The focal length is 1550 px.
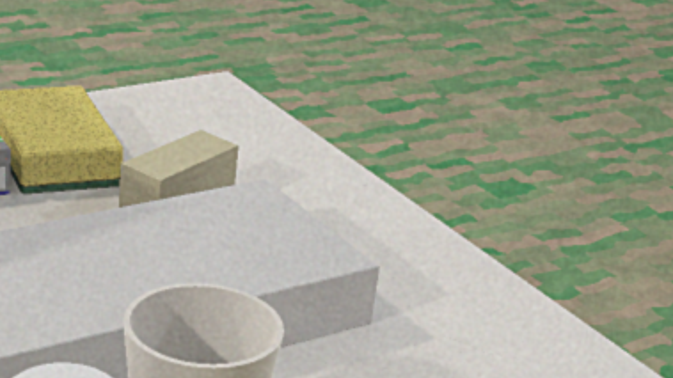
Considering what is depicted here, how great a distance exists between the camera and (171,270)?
0.918 metres

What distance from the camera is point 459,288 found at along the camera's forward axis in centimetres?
102.8

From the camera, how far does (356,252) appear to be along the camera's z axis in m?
0.965

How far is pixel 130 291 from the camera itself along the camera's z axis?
35.03 inches

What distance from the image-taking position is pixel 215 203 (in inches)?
39.52

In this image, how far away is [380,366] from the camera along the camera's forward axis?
92.9 cm
